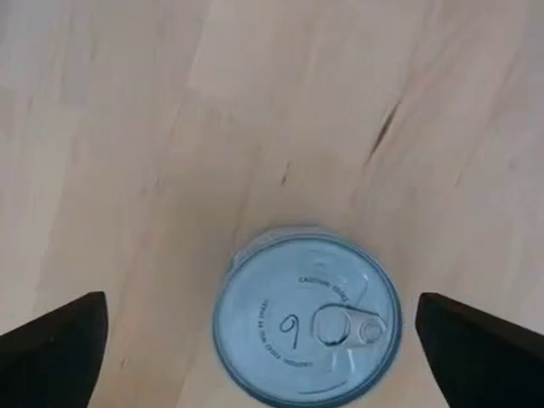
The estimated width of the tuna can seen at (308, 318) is 8 centimetres.
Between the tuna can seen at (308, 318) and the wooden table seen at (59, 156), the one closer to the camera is the tuna can.
